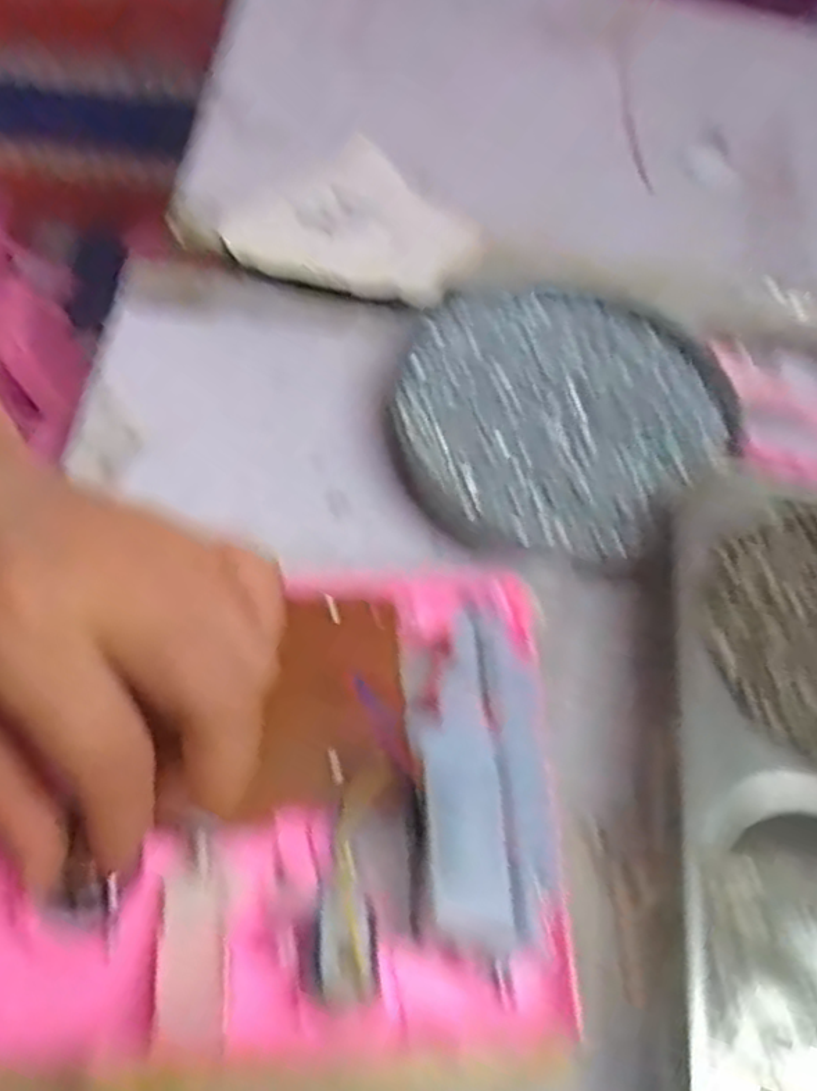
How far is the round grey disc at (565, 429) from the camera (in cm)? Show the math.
Opposite edges: (387, 424), (741, 424)
True span: about 14.5 cm
Span in pixels = 741 - 387 = 354 px
Focal length: about 920 px
Depth = focal length * true span / span in pixels = 920 * 14.5 / 354 = 37.7 cm
